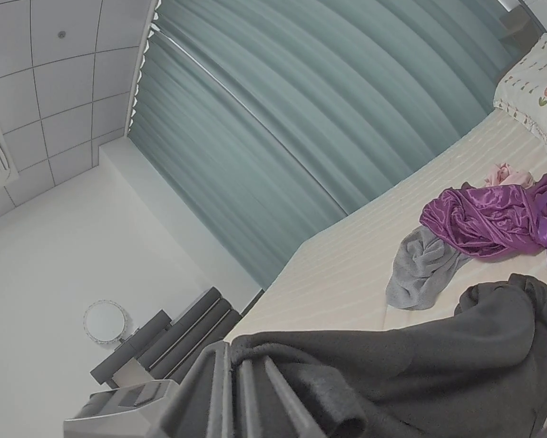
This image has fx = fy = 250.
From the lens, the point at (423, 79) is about 1.253 m away.
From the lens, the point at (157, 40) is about 1.931 m away.
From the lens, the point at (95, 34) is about 1.476 m away.
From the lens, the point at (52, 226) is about 2.291 m away.
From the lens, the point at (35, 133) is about 1.670 m away.
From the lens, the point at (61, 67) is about 1.432 m away.
